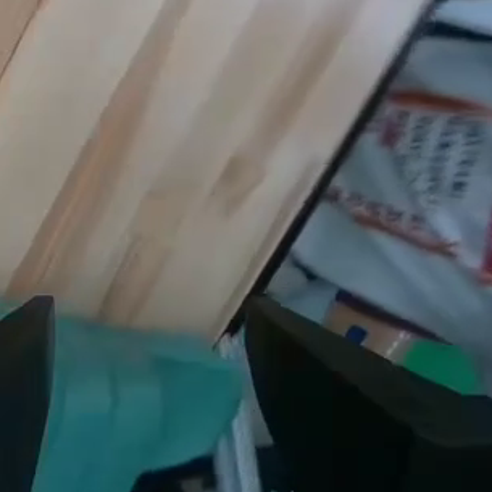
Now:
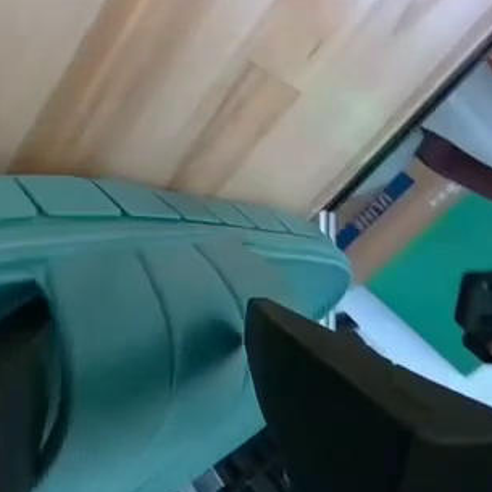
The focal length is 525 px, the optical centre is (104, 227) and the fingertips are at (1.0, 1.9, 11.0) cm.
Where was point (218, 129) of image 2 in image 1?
[126, 273]
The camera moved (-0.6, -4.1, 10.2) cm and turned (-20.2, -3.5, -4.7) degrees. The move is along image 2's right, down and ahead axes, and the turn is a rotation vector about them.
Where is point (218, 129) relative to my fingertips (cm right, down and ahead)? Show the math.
In image 1: (126, 273)
Lens distortion: small
With the camera's turn undone = (126, 273) rotated by (20.2, 3.5, 4.7) degrees = (164, 88)
Parallax in x = 164 − 218 = -54 px
Pixels from centre = 164 − 104 = 60 px
Depth = (focal length × move right − pixels from centre × move ahead) / parallax = (525 × (-0.6) − 60 × 10.2) / (-54) = (-315 − 612) / (-54) = -927 / (-54) = 17.2 cm
Right of the camera = (x − centre x) × depth / focal length = (218 − 104) × 17.2 / 525 = 3.7 cm
Down from the camera = (y − centre y) × depth / focal length = (129 − 227) × 17.2 / 525 = -3.2 cm
From the fingertips = (right, down, depth) − fingertips = (3.7, -3.2, 17.2) − (1.0, 1.9, 11.0) = (2.7, -5.1, 6.2) cm
Would the fingertips close on that exact spot? no
